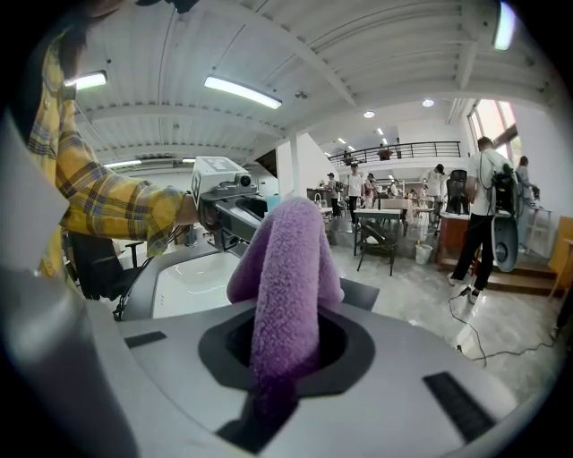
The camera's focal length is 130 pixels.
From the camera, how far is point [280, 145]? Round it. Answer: Its depth is about 3.7 meters.
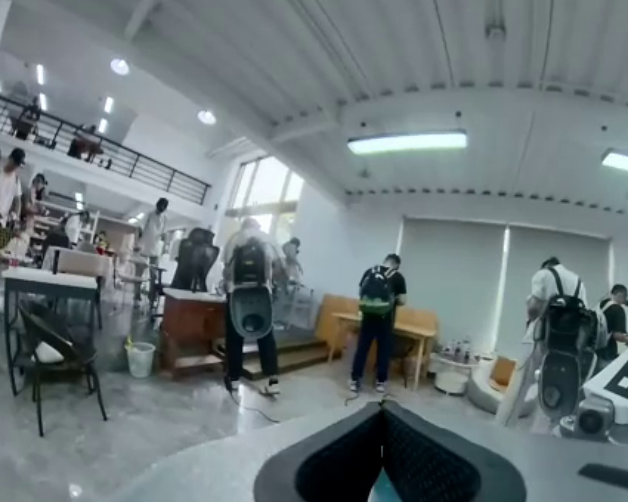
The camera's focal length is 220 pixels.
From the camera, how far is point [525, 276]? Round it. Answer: Its depth is about 2.3 meters.
